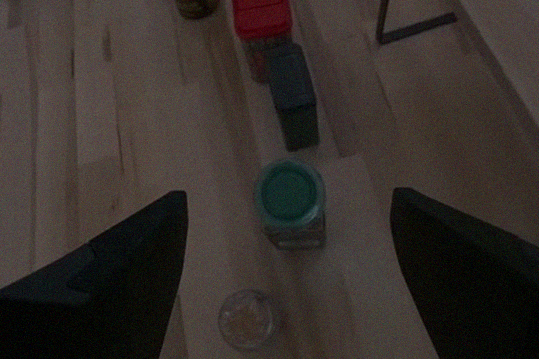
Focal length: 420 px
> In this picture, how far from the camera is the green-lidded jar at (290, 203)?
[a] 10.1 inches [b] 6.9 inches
a
